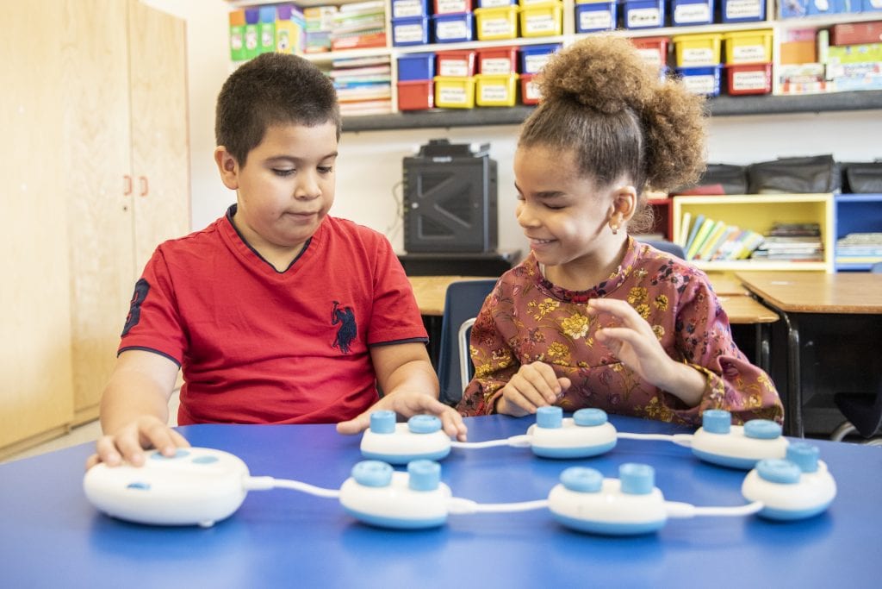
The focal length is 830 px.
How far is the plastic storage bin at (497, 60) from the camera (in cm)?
435.2
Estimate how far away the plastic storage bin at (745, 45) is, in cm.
407.0
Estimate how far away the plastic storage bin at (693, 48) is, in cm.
412.9
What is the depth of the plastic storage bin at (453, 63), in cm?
438.7
